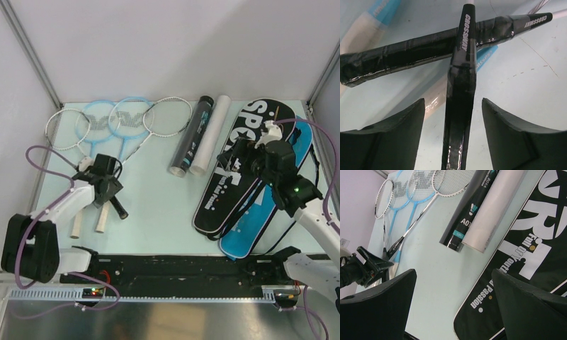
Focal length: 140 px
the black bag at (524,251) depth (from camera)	12.3 inches
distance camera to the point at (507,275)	4.6 inches
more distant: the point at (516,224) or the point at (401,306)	The point at (516,224)
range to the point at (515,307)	3.6 inches
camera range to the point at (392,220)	25.6 inches
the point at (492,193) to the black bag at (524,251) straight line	6.5 inches
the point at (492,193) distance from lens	13.6 inches
